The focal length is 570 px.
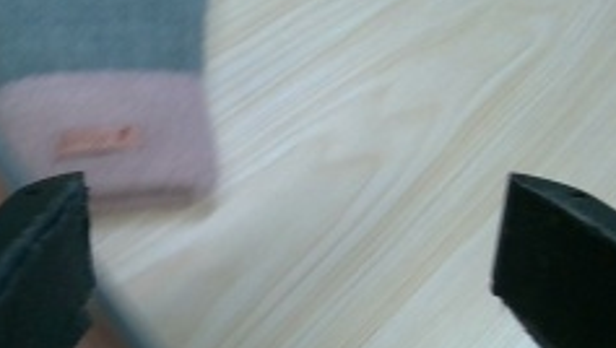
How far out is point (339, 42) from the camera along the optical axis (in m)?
0.267

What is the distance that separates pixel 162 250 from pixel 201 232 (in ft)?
0.053

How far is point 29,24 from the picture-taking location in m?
0.219

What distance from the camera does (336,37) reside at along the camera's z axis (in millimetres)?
267

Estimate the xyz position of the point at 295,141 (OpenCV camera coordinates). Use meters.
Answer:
(-0.006, -0.014, 0.238)

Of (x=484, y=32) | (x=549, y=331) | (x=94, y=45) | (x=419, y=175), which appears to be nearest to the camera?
(x=549, y=331)

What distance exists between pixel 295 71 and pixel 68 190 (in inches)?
7.09

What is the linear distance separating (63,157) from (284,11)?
12.8 centimetres

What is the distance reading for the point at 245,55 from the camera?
252 mm

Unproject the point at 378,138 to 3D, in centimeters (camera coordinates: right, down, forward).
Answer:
(2.9, -1.5, 24.7)

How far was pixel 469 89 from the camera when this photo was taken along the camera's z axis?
270 millimetres

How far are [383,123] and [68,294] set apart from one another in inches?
7.43

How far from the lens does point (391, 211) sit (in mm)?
233

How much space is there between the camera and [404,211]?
23.5 centimetres

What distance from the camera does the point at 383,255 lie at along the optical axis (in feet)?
0.736

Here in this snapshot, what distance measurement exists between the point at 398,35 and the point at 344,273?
0.406 ft

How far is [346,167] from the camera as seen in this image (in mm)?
238

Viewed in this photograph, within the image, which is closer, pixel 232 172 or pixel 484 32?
pixel 232 172

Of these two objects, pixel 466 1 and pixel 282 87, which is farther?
pixel 466 1

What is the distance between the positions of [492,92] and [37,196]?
233 millimetres

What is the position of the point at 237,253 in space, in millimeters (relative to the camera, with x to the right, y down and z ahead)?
(-27, 30, 211)

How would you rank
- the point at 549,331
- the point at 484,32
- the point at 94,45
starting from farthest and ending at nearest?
the point at 484,32, the point at 94,45, the point at 549,331

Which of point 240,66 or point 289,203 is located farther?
point 240,66
